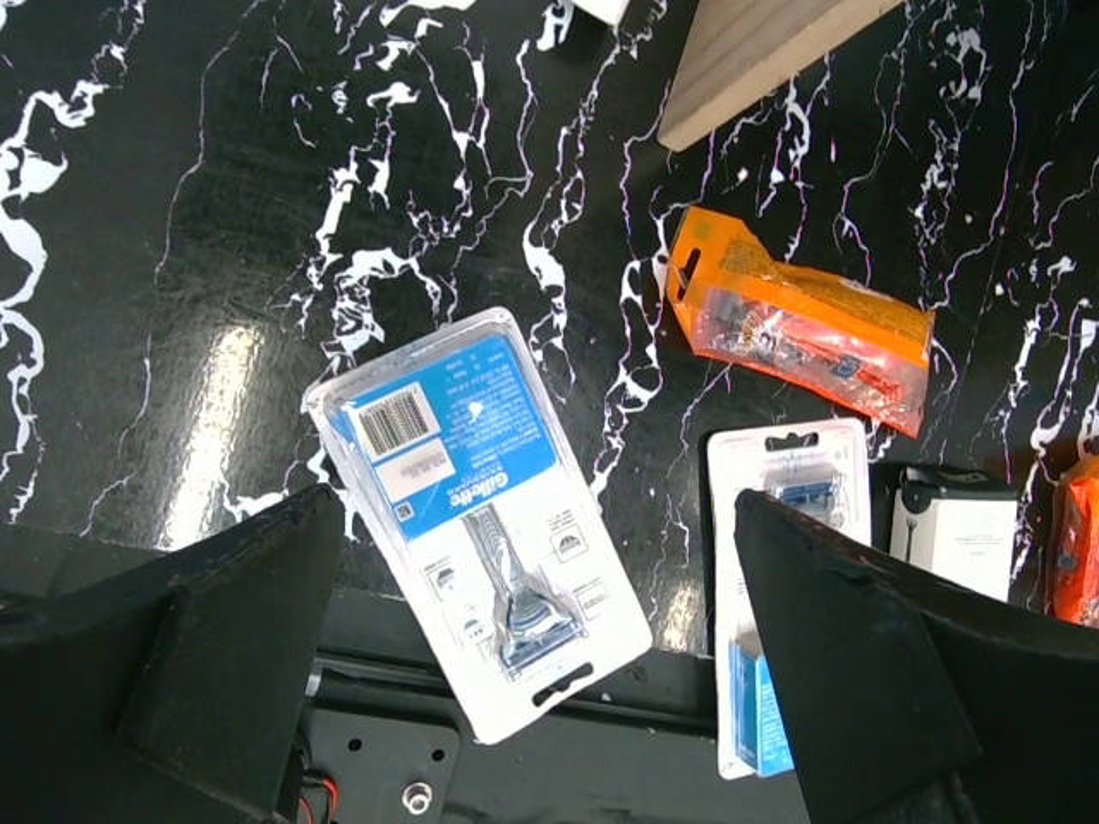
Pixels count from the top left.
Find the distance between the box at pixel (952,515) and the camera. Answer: 36.6 cm.
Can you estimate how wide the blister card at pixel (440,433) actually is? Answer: 10.4 cm.
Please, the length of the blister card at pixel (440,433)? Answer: 19.5 cm.
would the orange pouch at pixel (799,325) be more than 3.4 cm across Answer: Yes.
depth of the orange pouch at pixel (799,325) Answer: 34.1 cm.
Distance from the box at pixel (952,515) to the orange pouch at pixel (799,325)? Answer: 14.1 cm.
